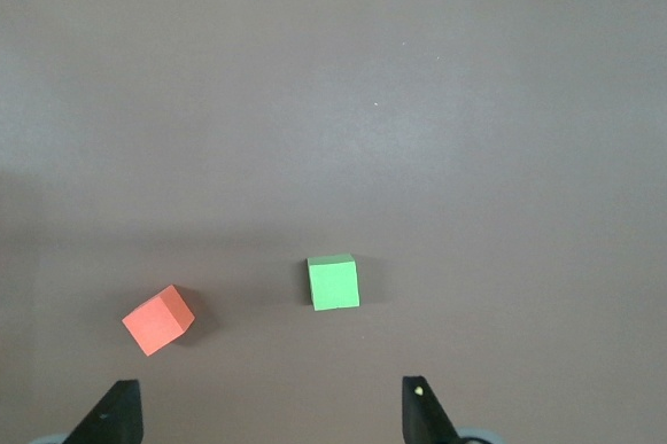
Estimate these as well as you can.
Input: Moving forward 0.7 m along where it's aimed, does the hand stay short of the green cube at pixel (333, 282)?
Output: No
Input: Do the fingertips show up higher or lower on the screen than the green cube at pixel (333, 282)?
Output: Lower
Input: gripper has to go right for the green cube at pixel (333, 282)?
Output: Yes
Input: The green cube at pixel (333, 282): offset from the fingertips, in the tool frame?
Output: 0.054 m to the right / 0.064 m down / 0.396 m forward
